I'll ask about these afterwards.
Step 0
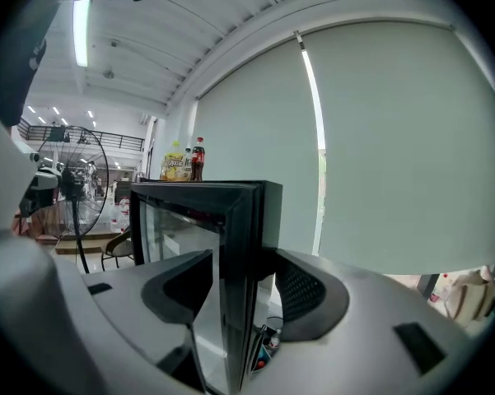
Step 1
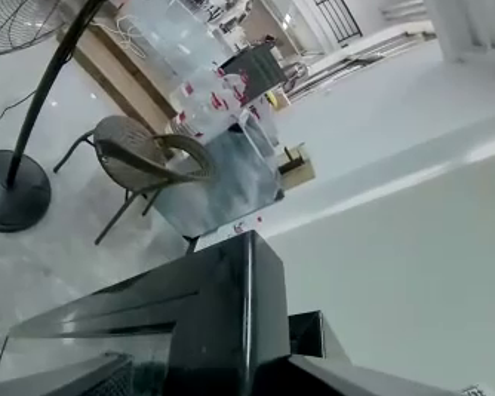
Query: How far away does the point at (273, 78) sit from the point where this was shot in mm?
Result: 2465
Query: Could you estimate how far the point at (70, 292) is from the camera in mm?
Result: 753
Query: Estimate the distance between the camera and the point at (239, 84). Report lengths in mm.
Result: 2186
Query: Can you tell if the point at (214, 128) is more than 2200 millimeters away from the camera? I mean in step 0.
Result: No
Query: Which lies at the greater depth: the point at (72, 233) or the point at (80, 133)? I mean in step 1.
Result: point at (80, 133)
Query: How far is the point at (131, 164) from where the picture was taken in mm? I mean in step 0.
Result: 5012
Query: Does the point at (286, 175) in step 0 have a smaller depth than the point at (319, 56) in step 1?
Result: Yes
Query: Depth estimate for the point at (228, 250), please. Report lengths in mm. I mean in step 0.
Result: 99
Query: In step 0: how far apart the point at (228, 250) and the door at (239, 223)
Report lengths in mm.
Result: 27
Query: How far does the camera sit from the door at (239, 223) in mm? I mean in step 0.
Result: 94
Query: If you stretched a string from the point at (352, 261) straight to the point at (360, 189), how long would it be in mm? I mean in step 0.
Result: 420
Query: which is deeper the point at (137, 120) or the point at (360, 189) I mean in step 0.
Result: point at (137, 120)
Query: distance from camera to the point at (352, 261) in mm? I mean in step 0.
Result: 566
